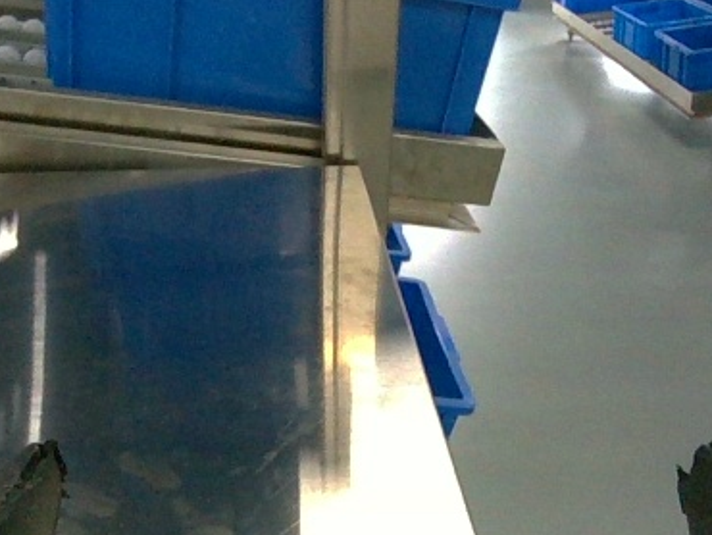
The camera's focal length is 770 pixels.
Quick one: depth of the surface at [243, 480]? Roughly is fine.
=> around 15 in
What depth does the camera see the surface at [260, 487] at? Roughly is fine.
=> around 15 in
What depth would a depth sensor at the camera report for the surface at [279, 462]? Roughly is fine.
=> around 16 in
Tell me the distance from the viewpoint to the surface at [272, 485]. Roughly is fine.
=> around 15 in
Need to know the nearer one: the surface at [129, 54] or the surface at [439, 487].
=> the surface at [439, 487]
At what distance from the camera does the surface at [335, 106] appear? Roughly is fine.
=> around 29 in
